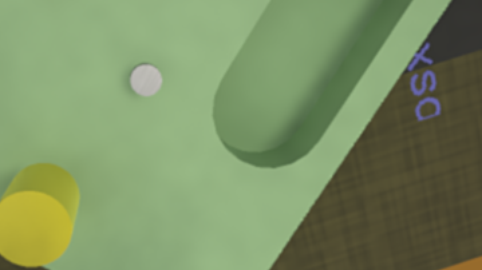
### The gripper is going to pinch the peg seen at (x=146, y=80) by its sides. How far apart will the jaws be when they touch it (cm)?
1

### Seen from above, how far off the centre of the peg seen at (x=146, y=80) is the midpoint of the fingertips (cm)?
4

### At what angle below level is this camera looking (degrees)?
75

